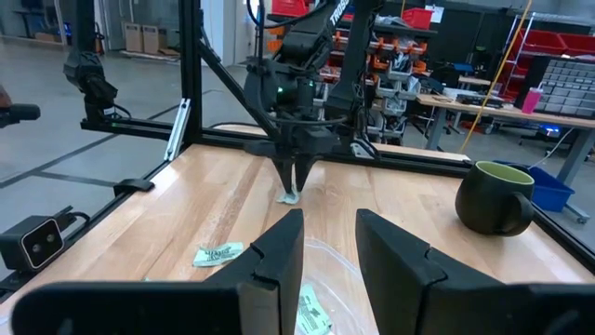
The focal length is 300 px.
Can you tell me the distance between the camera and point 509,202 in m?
0.452

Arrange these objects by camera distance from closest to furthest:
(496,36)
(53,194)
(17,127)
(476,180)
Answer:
(476,180)
(53,194)
(17,127)
(496,36)

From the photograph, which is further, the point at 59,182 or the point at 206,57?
the point at 59,182

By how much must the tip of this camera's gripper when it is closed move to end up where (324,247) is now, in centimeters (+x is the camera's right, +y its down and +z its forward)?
(2.6, 9.3, 31.8)

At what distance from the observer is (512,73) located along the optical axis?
3.410 m

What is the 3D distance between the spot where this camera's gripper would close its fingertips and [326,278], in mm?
290

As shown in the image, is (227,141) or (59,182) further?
(59,182)

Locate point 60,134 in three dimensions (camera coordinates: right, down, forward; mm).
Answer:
(-2235, -327, 2790)

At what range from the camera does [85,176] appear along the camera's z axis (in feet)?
7.098

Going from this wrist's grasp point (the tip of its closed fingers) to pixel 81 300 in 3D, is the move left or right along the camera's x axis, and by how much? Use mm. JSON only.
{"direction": "left", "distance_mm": 36}

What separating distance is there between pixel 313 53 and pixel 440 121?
2.318 metres

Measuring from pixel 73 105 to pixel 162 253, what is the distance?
13.857 ft

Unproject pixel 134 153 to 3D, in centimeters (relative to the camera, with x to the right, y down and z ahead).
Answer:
(-144.1, -14.2, 261.4)

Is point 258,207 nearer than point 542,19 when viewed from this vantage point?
Yes

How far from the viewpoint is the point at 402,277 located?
0.068 metres

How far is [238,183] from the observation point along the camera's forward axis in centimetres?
57.1

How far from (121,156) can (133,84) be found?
7.621 feet

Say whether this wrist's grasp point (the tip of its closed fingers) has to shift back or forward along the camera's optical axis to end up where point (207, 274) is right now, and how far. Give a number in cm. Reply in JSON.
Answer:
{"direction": "forward", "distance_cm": 24.8}

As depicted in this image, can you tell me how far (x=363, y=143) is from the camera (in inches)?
28.34

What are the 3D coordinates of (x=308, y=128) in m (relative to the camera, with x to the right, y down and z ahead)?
(0.015, -0.065, 0.485)

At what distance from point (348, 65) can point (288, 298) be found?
628 mm

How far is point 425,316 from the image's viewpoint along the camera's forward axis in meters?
0.058

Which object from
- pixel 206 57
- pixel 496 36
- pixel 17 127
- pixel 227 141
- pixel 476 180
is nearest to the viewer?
pixel 476 180

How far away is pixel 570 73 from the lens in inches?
80.97

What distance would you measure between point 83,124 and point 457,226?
85.7cm

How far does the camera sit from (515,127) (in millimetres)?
4088

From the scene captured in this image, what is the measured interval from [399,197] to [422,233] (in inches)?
4.44
